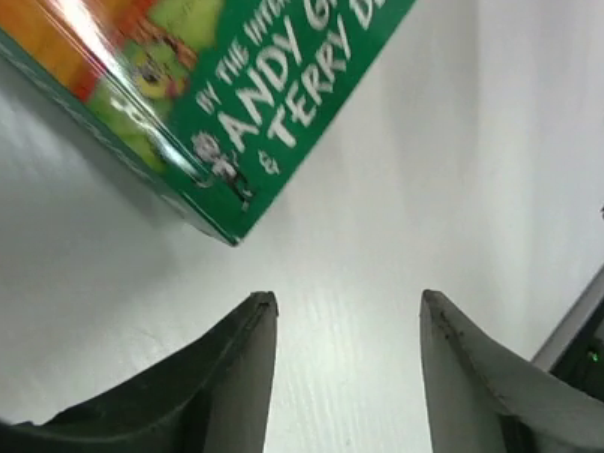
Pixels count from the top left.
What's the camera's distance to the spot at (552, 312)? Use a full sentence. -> Judging by eye, the spot at (552, 312) is 15.8 inches from the camera.
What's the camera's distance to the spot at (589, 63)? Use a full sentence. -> Judging by eye, the spot at (589, 63) is 12.9 inches from the camera.
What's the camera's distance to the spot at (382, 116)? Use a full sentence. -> Judging by eye, the spot at (382, 116) is 8.1 inches from the camera.
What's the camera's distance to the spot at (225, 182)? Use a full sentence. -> Judging by eye, the spot at (225, 182) is 5.4 inches from the camera.
